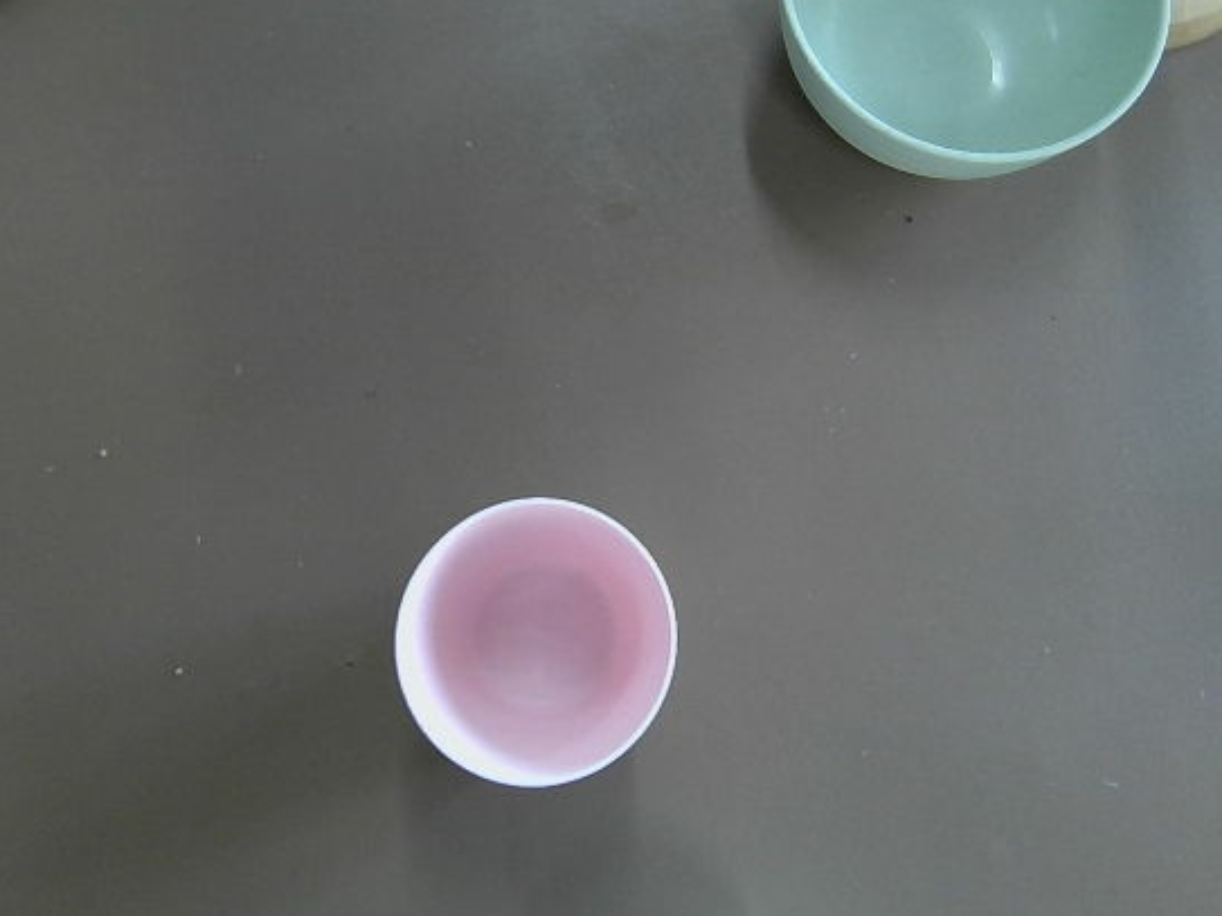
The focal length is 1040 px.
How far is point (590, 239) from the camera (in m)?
0.390
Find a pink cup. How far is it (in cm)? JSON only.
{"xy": [536, 611], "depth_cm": 36.5}
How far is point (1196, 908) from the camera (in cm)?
35.8
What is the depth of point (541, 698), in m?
0.360
